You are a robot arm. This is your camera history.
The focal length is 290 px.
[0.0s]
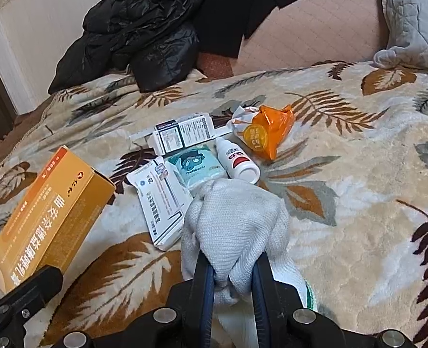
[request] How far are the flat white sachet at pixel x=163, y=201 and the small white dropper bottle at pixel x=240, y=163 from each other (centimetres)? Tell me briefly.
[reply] Straight line: 8.8 centimeters.
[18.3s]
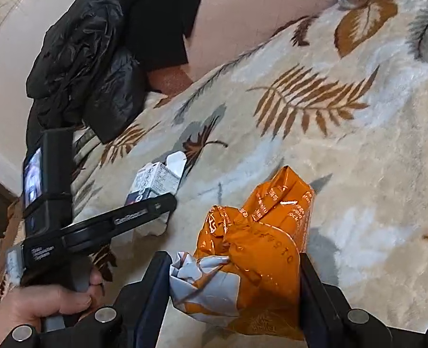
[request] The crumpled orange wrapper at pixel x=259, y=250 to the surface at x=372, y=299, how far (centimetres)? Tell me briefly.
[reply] Looks like 10.4 centimeters.
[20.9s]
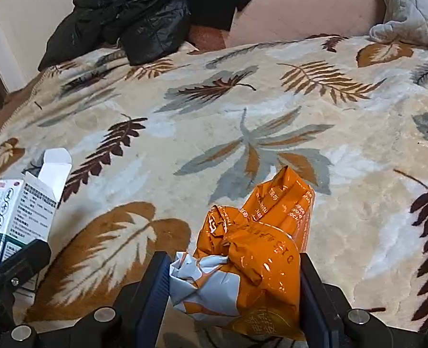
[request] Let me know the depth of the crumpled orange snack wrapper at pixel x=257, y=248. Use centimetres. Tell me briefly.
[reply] Around 9.9 centimeters.
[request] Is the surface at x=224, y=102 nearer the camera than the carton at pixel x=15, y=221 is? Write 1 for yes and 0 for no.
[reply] 0
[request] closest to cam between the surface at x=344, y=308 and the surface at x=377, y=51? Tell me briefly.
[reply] That's the surface at x=344, y=308.
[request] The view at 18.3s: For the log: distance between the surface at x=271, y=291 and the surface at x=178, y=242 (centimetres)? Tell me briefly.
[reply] I'd say 19.9 centimeters.
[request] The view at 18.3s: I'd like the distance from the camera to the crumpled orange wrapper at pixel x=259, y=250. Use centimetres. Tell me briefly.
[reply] Maybe 9.8 centimeters.
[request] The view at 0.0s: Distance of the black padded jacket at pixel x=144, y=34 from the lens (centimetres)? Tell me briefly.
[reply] About 62.2 centimeters.
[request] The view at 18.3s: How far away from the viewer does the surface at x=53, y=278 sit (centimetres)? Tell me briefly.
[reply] The depth is 19.5 centimeters.
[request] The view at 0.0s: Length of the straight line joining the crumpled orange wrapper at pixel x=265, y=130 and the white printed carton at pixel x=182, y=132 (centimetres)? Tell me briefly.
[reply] The distance is about 12.6 centimeters.
